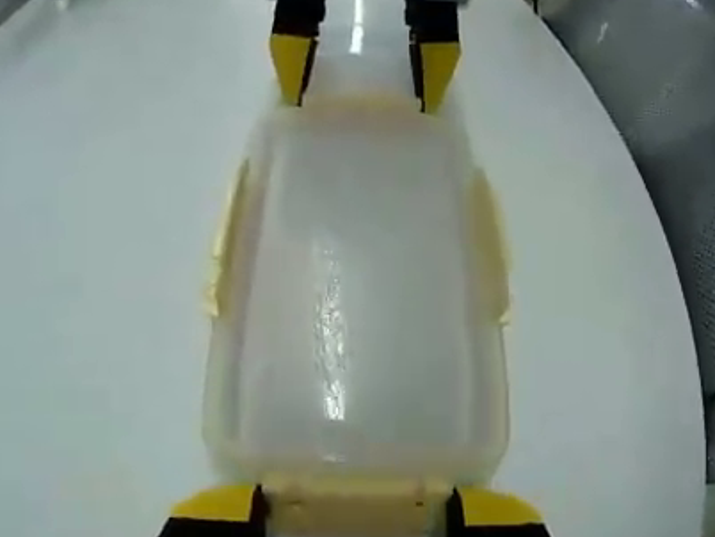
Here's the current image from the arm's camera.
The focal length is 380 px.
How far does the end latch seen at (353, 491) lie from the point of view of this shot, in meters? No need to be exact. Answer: around 0.10 meters
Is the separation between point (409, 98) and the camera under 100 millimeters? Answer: nope
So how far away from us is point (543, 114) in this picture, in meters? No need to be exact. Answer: around 0.21 meters
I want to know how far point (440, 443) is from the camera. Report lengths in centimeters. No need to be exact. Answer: around 12 centimeters
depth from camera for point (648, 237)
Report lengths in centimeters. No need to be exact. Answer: around 17 centimeters
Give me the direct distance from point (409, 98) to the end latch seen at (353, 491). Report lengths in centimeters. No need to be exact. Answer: around 20 centimeters
